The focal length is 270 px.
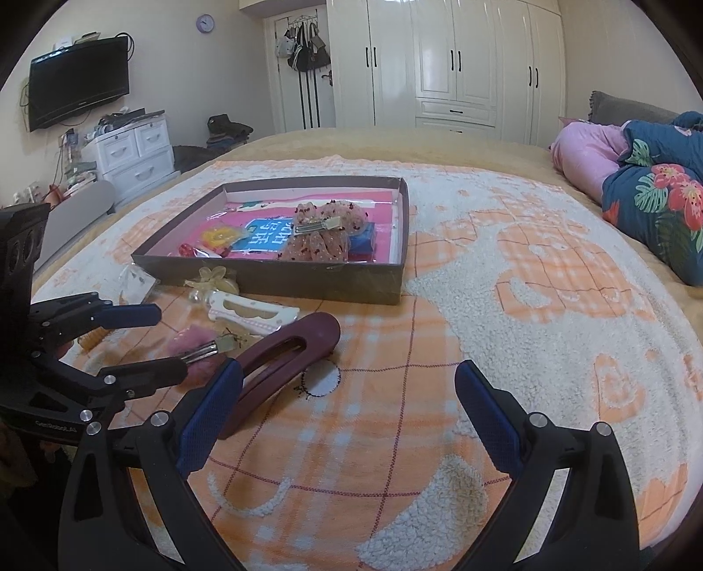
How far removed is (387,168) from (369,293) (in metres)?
0.40

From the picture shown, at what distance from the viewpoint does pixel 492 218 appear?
32.3cm

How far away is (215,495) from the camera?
0.10m

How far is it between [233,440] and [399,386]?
0.332ft

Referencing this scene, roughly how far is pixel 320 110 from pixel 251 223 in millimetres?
3138

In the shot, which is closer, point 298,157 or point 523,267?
point 523,267

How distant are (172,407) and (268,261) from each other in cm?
13.2

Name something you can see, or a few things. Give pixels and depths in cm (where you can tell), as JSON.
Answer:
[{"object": "dotted bow clip", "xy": [325, 233], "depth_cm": 23.4}, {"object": "shallow brown box", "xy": [308, 281], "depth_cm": 21.3}, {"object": "pink fluffy clip", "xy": [193, 343], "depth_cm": 15.0}, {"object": "wall television", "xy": [79, 79]}, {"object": "white hair clip", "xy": [251, 312], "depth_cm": 18.2}, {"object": "maroon hair clip", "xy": [286, 352], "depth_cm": 16.1}]

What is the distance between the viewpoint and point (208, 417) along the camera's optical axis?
74 mm

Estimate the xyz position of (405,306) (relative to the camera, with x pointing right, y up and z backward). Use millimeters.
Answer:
(45, -14, -211)

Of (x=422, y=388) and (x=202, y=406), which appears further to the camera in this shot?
(x=422, y=388)

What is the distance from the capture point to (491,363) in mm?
154

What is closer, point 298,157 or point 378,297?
point 378,297

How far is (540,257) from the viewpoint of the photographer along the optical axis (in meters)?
0.25

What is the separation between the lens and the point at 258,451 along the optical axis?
4.65 inches

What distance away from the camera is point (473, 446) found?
113 millimetres

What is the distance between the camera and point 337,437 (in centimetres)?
12.5

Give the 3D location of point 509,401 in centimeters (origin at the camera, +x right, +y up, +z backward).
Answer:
(5.5, -3.9, -7.4)
